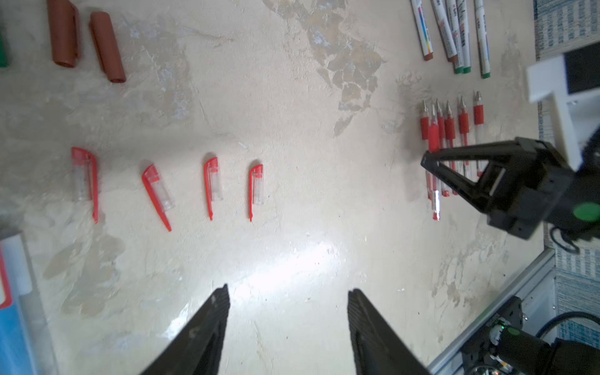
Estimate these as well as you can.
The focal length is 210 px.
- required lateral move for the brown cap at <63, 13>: left
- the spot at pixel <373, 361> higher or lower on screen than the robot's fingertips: lower
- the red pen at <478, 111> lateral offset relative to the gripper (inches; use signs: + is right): 12.2
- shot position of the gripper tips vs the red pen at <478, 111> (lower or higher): lower
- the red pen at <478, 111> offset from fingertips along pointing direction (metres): 0.294
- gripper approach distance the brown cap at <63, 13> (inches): 4.4
